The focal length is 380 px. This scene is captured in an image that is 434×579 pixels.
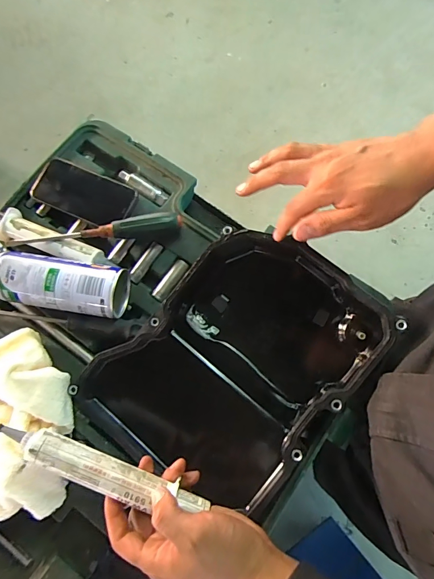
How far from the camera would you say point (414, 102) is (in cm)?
173.5

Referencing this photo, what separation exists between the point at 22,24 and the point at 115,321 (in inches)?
81.85

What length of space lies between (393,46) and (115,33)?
1.381m

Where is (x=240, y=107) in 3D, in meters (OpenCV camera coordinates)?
(0.111, -0.844, 1.721)

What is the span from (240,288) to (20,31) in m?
2.080

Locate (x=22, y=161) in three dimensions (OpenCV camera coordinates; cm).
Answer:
(-86.2, -56.9, 166.2)

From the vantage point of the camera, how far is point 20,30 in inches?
71.78

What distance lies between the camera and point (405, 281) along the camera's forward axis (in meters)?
1.569

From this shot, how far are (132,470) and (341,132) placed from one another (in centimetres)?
179.0

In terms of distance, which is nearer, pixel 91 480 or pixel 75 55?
pixel 91 480

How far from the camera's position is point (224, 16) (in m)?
1.852

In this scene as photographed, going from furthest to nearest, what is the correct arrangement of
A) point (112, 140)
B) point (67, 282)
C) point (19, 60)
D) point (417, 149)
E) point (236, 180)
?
1. point (19, 60)
2. point (236, 180)
3. point (112, 140)
4. point (67, 282)
5. point (417, 149)

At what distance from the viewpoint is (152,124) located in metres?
1.673

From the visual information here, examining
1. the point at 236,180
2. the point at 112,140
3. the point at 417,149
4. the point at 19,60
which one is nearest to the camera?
the point at 417,149

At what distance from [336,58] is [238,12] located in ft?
1.801

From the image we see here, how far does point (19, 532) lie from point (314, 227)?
0.471m

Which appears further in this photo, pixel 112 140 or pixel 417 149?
pixel 112 140

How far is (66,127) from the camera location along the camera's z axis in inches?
67.86

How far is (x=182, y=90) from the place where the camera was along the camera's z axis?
173.5 centimetres

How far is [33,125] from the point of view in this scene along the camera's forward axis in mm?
1693

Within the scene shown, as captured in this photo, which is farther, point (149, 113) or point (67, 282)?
point (149, 113)

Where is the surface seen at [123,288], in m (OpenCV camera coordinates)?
(-0.121, -0.002, 0.485)

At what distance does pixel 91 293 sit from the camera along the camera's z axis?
46.2 centimetres
